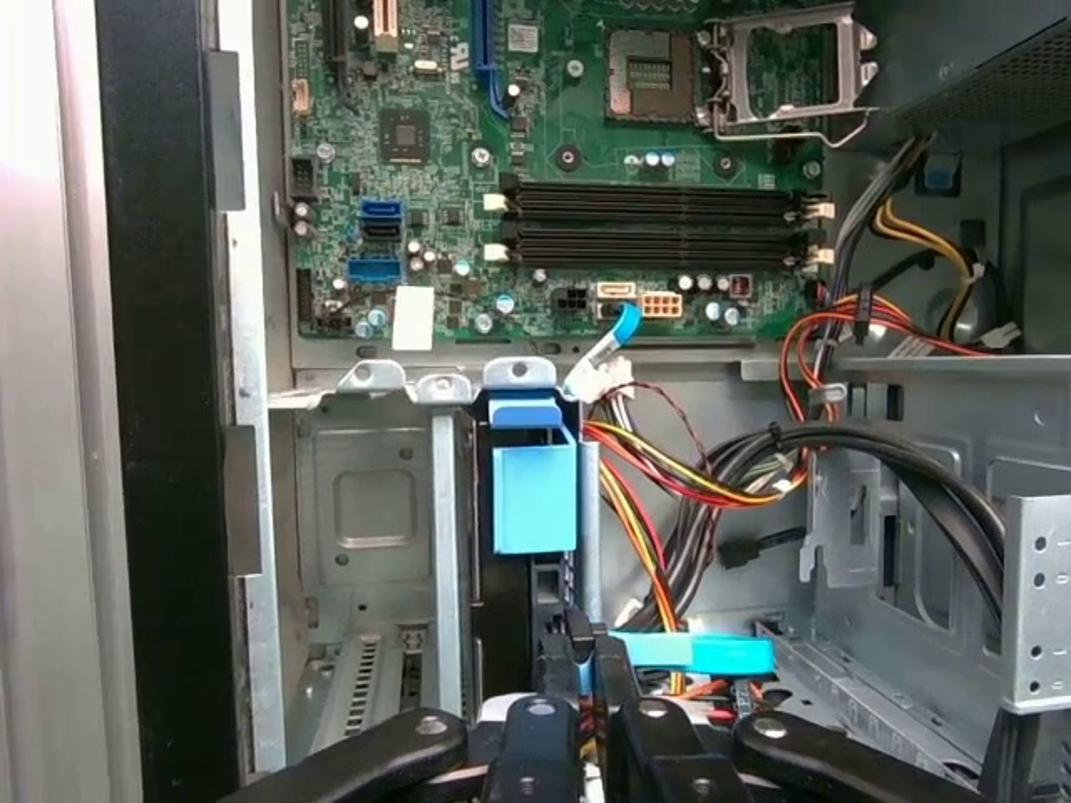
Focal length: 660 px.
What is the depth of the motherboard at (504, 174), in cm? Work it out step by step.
True size ~ 24.1 cm
Endpoints: (288, 174), (820, 174)
Apparent size = 820 - 288 = 532 px
Depth = focal length * true size / apparent size = 660 * 24.1 / 532 = 29.9 cm
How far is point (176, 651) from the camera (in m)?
0.132
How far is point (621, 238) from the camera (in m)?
0.296
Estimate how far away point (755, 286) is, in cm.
31.2
